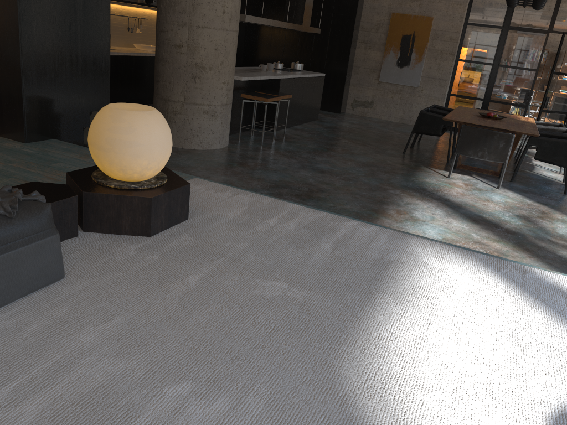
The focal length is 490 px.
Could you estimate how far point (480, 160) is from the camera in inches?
330

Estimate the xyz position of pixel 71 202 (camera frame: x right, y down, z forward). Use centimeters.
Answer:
(-108, -5, 249)

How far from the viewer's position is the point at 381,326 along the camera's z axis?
7.01ft

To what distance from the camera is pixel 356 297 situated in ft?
7.68

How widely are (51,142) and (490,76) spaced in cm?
943

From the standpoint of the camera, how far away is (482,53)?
10.7 m

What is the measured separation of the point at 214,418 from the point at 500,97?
1094 cm

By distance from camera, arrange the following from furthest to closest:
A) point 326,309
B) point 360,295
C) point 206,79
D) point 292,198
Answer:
1. point 206,79
2. point 292,198
3. point 360,295
4. point 326,309

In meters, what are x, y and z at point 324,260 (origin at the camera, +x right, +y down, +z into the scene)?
(0.23, 0.26, 2.70)

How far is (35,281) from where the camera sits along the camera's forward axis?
203 cm

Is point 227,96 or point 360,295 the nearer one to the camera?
point 360,295

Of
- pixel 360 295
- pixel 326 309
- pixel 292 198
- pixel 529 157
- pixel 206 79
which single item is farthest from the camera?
pixel 529 157

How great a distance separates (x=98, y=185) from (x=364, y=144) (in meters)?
6.29

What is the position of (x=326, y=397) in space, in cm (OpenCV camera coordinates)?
(15, 63, 167)

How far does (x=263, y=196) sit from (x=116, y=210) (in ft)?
4.10

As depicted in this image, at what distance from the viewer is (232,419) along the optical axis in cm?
152

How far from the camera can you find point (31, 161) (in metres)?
3.72

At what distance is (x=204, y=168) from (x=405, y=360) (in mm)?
4268

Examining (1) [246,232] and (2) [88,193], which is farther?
(1) [246,232]

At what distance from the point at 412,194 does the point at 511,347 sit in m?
3.88

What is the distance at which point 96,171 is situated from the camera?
2.87 meters

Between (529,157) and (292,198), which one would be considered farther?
(529,157)

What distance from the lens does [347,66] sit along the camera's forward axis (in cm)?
1130
